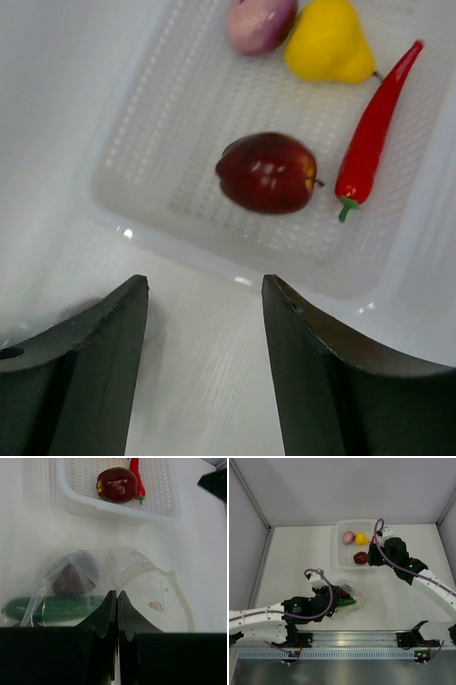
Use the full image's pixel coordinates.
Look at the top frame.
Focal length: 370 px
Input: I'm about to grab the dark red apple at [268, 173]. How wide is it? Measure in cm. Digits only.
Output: 8.8
